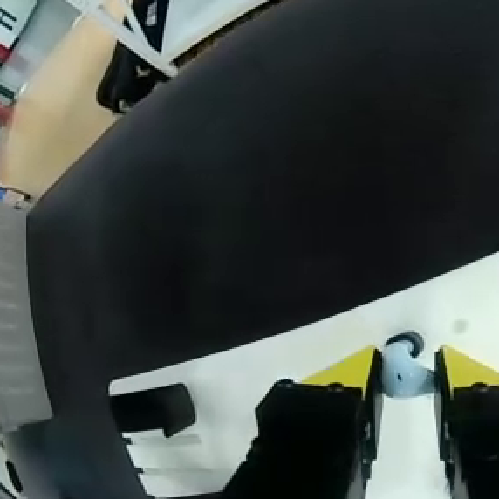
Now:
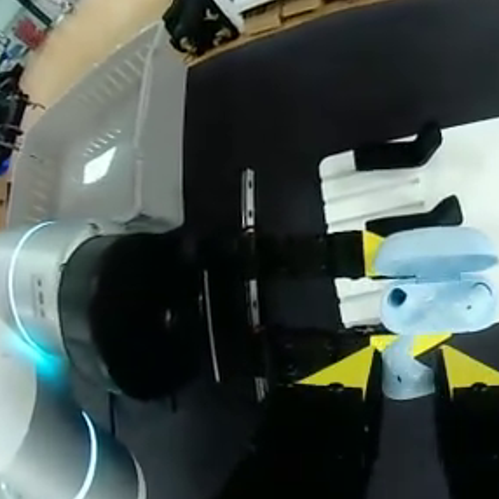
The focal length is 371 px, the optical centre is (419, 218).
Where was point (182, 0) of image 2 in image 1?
[117, 60]
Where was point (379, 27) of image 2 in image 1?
[148, 141]
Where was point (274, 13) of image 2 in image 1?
[206, 54]
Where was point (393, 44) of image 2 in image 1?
[158, 174]
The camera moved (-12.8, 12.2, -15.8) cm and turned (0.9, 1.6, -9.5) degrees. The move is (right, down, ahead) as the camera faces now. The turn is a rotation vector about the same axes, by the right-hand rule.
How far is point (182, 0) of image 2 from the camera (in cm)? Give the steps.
Same point in image 1: (117, 60)
Lens distortion: too large to triangulate
Depth ~ 125.9 cm
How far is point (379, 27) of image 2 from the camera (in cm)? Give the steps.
Same point in image 1: (148, 141)
Lens distortion: too large to triangulate
Depth ~ 34.2 cm
